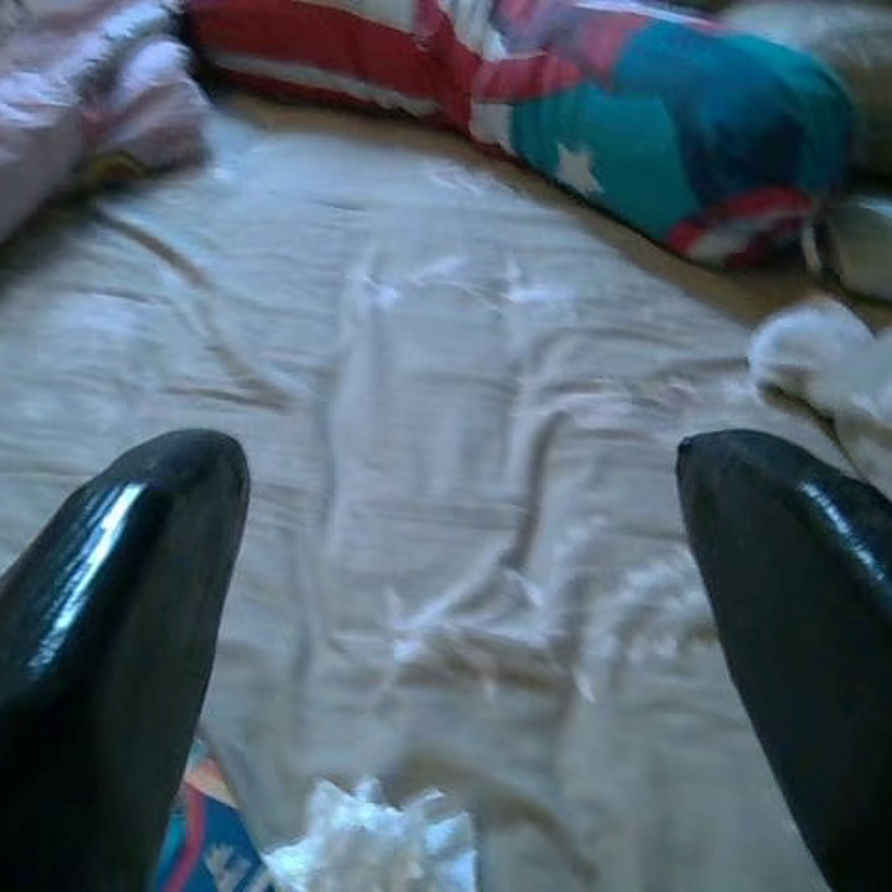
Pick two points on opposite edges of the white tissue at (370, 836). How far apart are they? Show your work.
Physical size ≈ 7.6 cm
Endpoints: (303, 836), (472, 836)
Apparent size = 472 − 303 = 169 px
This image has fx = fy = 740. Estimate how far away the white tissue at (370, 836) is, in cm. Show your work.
Depth = focal length × physical size / apparent size = 740 × 7.6 / 169 = 33.3 cm
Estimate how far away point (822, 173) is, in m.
0.673
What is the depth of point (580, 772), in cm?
36.9
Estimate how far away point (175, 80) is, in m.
0.823
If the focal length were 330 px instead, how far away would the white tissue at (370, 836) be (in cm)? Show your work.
Depth = focal length × physical size / apparent size = 330 × 7.6 / 169 = 14.8 cm
